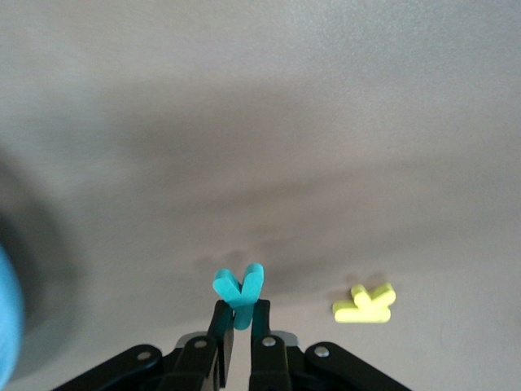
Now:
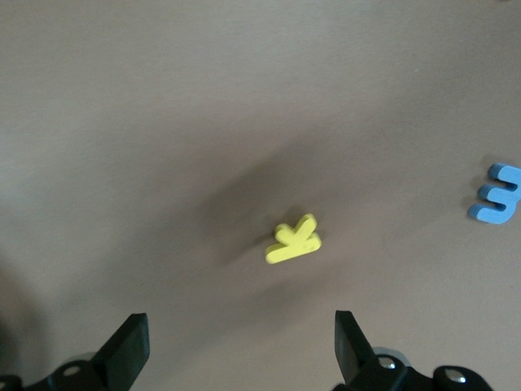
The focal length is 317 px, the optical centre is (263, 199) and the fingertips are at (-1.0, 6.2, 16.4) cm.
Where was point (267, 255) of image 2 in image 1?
[335, 311]
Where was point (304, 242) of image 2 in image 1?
[376, 311]
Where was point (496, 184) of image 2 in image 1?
out of view
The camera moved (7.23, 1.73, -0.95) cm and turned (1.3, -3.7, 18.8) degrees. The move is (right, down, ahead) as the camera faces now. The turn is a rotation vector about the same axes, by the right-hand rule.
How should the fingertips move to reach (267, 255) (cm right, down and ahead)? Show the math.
Match in image 1: (335, 311)
Lens distortion: small
Without the rotation = (335, 311) rotated by (-1.3, 3.7, -18.8) degrees = (392, 288)
Shift in x = 392 − 267 = 125 px
Pixels from centre = 392 − 263 = 129 px
Depth = (focal length × move right − pixels from centre × move ahead) ÷ shift = (317 × 7.23 − 129 × (-0.95)) ÷ 125 = (2291.91 − (-122.55)) ÷ 125 = 2414.46 ÷ 125 = 19.3 cm
Right of the camera = (x − centre x) × depth ÷ focal length = (267 − 263) × 19.3 ÷ 317 = 0.2 cm
Down from the camera = (y − centre y) × depth ÷ focal length = (255 − 199) × 19.3 ÷ 317 = 3.4 cm
From the fingertips = (right, down, depth) − fingertips = (0.2, 3.4, 19.3) − (-1.0, 6.2, 16.4) = (1.2, -2.8, 2.9) cm
Is that point where the fingertips would close? no
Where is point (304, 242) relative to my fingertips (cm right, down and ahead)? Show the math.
Match in image 1: (376, 311)
Lens distortion: small
Without the rotation = (376, 311) rotated by (-1.3, 3.7, -18.8) degrees = (433, 275)
Shift in x = 433 − 304 = 129 px
Pixels from centre = 433 − 263 = 170 px
Depth = (focal length × move right − pixels from centre × move ahead) ÷ shift = (317 × 7.23 − 170 × (-0.95)) ÷ 129 = (2291.91 − (-161.5)) ÷ 129 = 2453.41 ÷ 129 = 19.0 cm
Right of the camera = (x − centre x) × depth ÷ focal length = (304 − 263) × 19.0 ÷ 317 = 2.5 cm
Down from the camera = (y − centre y) × depth ÷ focal length = (242 − 199) × 19.0 ÷ 317 = 2.6 cm
From the fingertips = (right, down, depth) − fingertips = (2.5, 2.6, 19.0) − (-1.0, 6.2, 16.4) = (3.5, -3.6, 2.6) cm
Is that point where the fingertips would close? no
